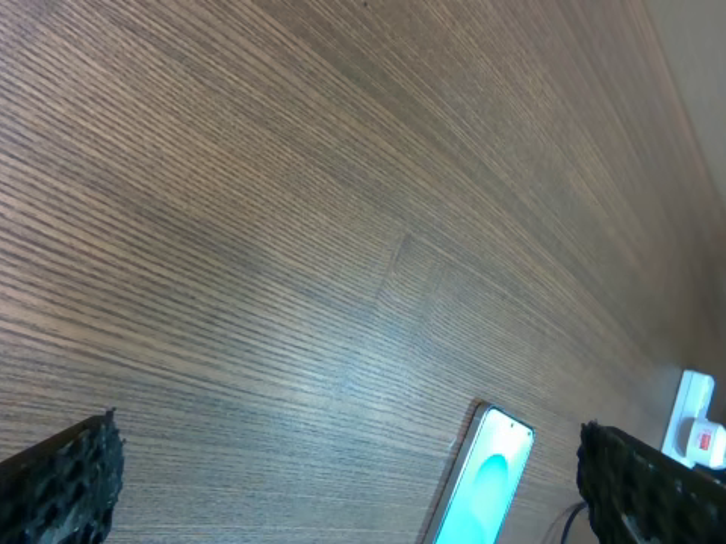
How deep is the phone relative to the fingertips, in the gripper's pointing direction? The along-axis distance from the fingertips to the phone works out to 6.5 inches.
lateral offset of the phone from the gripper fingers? The sideways correction needed to align the end effector with the phone is 3.5 inches right.
